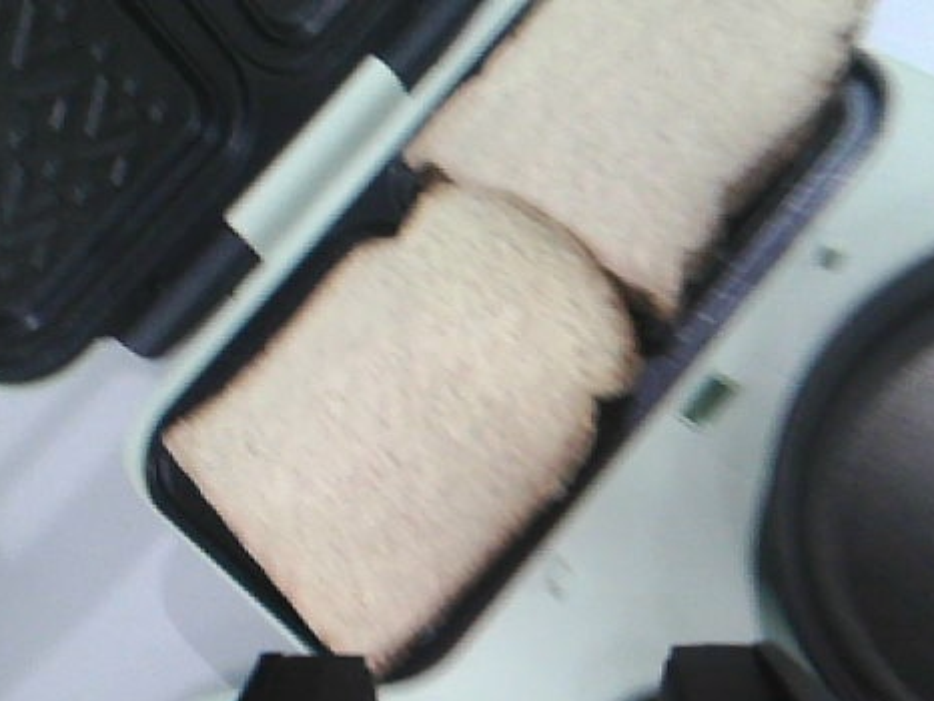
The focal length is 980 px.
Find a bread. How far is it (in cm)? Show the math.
Position in the image: (417, 411)
Opposite edges: (260, 565), (585, 252)
Span in the image = √((585 - 260)² + (565 - 252)²) = 451 px
True span ≈ 13.3 cm
Depth = focal length × true span / span in the image = 980 × 13.3 / 451 = 28.9 cm
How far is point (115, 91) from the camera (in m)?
0.286
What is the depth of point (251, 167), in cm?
32.7
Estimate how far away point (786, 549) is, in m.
0.254
